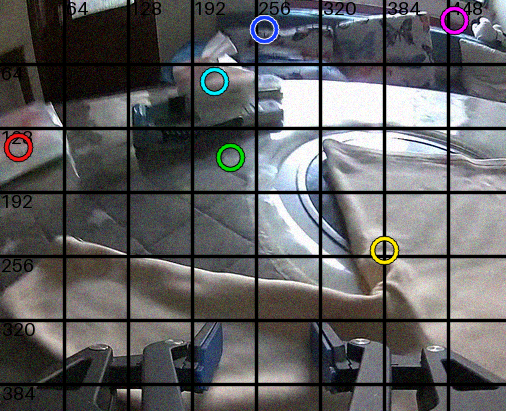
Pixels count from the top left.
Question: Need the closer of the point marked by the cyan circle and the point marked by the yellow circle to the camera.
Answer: The point marked by the yellow circle.

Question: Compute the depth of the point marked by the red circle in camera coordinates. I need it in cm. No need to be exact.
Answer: Approx. 32 cm.

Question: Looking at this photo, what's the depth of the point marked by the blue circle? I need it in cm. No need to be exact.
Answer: Approx. 175 cm.

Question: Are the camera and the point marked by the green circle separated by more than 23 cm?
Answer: Yes.

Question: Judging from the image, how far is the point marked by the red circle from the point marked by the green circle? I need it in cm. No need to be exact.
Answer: Approx. 24 cm.

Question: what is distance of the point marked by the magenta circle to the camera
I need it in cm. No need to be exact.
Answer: Approx. 227 cm.

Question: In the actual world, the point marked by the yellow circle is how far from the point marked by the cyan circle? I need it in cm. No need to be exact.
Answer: Approx. 29 cm.

